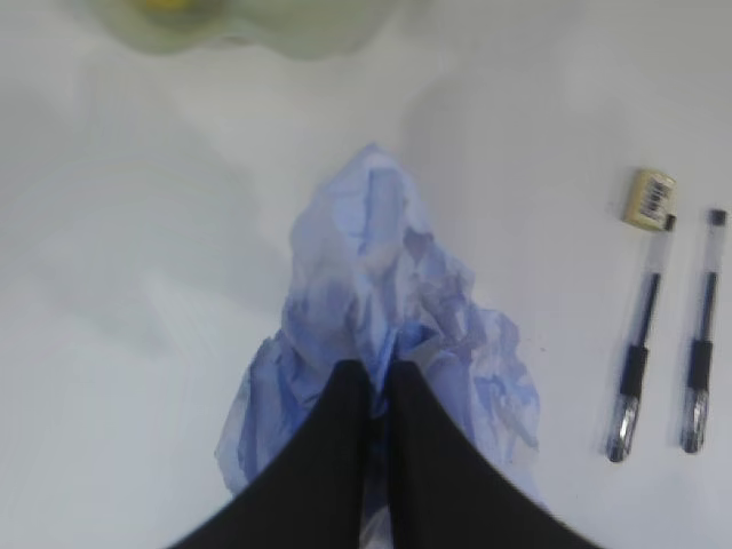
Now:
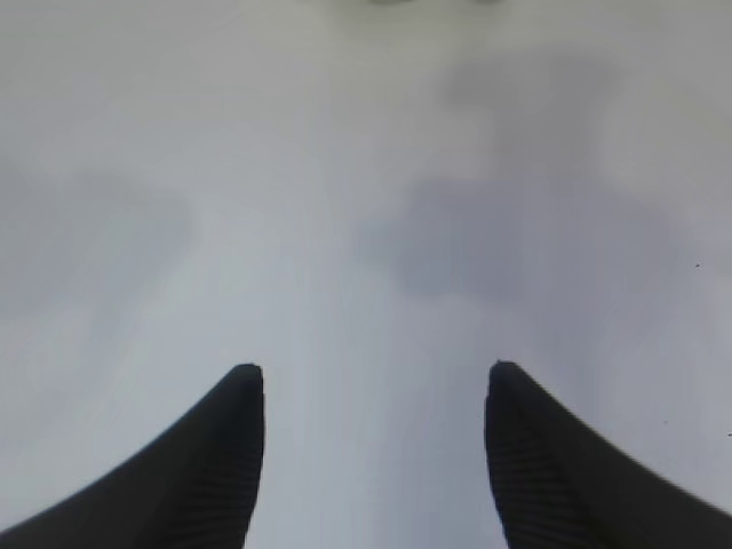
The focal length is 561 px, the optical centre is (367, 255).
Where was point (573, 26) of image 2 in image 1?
[427, 79]
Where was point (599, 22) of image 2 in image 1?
[457, 75]
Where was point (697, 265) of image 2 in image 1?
[543, 350]
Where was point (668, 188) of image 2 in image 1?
[519, 265]
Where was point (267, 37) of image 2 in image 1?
[46, 80]
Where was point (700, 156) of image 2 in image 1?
[556, 230]
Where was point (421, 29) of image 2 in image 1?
[247, 76]
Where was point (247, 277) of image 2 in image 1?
[15, 384]
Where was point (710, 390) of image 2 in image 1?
[548, 482]
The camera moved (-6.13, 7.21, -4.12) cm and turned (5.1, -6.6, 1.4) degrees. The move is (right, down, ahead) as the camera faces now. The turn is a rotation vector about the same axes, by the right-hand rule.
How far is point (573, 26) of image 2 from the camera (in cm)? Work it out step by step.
Match in image 1: (427, 79)
Lens distortion: small
Corrected for the turn = (427, 79) rotated by (-5.1, 6.6, -1.4) degrees = (488, 128)
Shift in y = 128 − 26 = 102 px
Pixels from centre = 128 − 255 = -127 px
Depth = (focal length × move down − pixels from centre × move ahead) ÷ shift = (561 × 7.21 − (-127) × (-4.12)) ÷ 102 = (4044.81 − 523.24) ÷ 102 = 3521.57 ÷ 102 = 34.5 cm
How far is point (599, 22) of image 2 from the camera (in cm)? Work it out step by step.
Match in image 1: (457, 75)
Lens distortion: small
Corrected for the turn = (457, 75) rotated by (-5.1, 6.6, -1.4) degrees = (518, 122)
Shift in y = 122 − 22 = 100 px
Pixels from centre = 122 − 255 = -133 px
Depth = (focal length × move down − pixels from centre × move ahead) ÷ shift = (561 × 7.21 − (-133) × (-4.12)) ÷ 100 = (4044.81 − 547.96) ÷ 100 = 3496.85 ÷ 100 = 35.0 cm
